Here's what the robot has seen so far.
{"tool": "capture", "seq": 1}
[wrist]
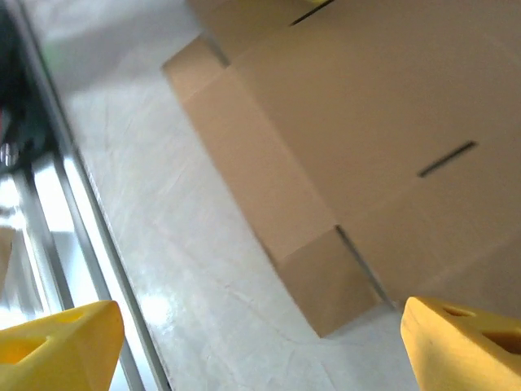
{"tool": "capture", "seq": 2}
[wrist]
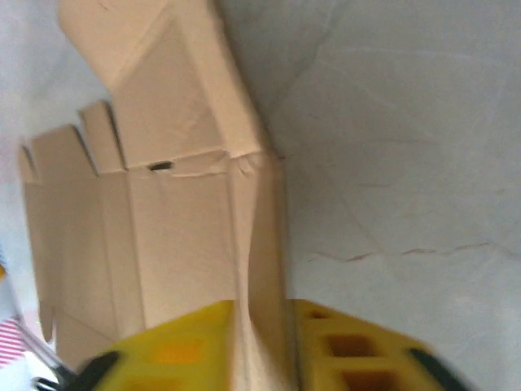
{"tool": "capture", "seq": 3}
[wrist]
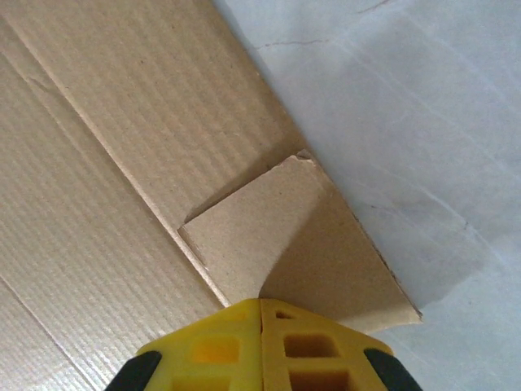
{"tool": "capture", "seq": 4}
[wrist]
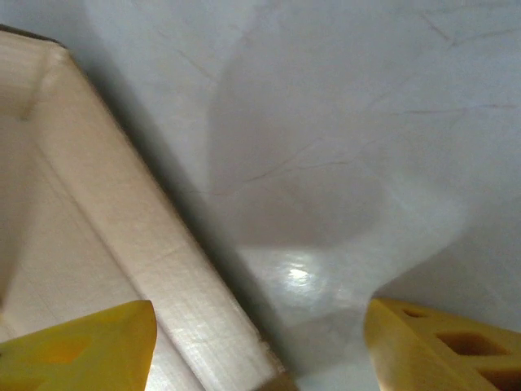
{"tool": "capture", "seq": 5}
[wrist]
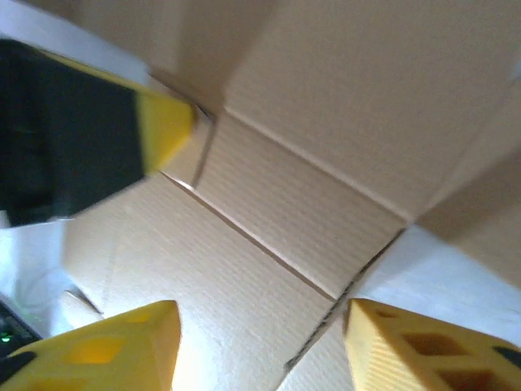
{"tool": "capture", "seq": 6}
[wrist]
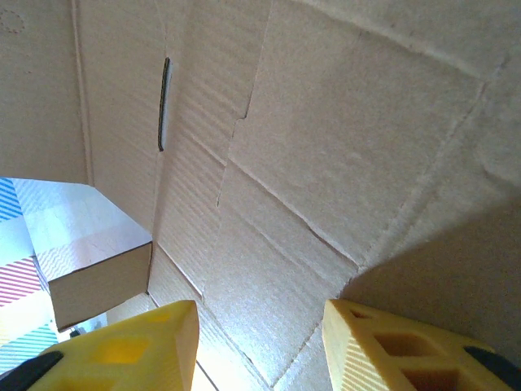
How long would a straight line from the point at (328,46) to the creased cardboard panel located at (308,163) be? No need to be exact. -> 3 centimetres
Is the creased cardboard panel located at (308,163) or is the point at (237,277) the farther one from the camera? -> the point at (237,277)
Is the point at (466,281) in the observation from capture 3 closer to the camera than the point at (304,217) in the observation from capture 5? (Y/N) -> Y
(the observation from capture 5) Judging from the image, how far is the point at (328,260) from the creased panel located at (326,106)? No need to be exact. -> 7 centimetres
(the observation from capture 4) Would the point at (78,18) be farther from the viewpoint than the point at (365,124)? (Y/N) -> Y
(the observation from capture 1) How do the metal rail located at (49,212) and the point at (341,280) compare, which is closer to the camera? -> the point at (341,280)
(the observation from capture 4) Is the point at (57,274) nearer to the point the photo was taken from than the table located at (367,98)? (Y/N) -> N
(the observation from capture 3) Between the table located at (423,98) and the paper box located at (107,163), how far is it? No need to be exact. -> 8 centimetres
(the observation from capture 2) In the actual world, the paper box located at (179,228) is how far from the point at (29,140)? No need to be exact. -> 27 centimetres
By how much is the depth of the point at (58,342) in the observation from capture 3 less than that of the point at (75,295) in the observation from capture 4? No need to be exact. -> 4 centimetres
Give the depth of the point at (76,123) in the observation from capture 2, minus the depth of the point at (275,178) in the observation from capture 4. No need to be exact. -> 17 centimetres
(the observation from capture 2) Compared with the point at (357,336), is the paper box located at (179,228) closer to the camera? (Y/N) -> N
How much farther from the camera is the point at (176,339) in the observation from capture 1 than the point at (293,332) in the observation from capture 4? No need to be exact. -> 11 centimetres
